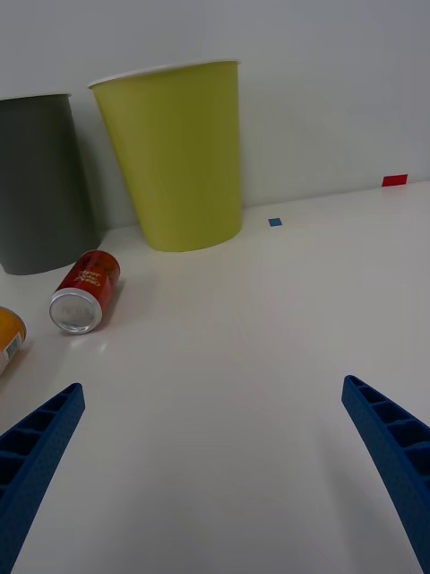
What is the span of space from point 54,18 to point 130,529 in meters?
0.639

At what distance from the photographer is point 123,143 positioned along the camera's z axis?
0.448 meters

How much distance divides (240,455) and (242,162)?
0.525 metres

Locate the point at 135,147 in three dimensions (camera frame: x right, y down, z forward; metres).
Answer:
(-0.099, -0.177, 0.443)

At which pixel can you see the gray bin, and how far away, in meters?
(37, 180), 0.469 meters

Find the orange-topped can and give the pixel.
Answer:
[8,336]

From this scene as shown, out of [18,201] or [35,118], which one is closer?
[35,118]

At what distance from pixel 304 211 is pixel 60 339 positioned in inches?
16.90

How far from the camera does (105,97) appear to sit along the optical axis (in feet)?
1.375

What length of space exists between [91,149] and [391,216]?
19.59 inches

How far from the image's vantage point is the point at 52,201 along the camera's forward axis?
0.493 meters

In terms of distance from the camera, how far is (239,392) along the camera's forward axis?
0.842 feet

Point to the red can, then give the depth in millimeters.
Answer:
(84, 292), 335 millimeters

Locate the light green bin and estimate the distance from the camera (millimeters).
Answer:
[176,153], 440 millimeters

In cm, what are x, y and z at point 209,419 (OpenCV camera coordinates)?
(-0.3, 9.0, 23.9)

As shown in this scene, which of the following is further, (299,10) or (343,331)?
(299,10)

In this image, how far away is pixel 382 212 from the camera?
538mm

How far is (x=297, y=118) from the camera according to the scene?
0.589 meters

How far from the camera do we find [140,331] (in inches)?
13.69

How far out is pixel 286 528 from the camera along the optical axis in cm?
17.2

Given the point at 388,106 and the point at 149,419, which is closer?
the point at 149,419
